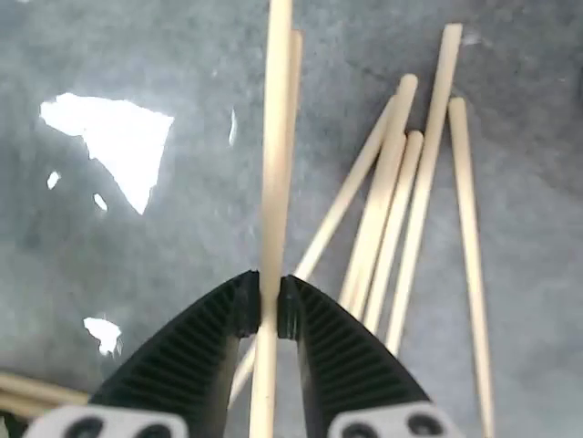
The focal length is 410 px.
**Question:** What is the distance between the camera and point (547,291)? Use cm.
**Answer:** 18.9 centimetres.

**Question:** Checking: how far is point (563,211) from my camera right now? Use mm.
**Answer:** Approximately 170 millimetres.

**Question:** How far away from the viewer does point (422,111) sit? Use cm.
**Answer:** The camera is 15.0 centimetres from point (422,111).

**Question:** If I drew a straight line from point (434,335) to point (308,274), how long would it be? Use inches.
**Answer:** I'd say 2.8 inches.

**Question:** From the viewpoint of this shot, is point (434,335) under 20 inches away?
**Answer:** yes

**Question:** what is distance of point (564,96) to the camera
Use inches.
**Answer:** 5.8 inches or so.

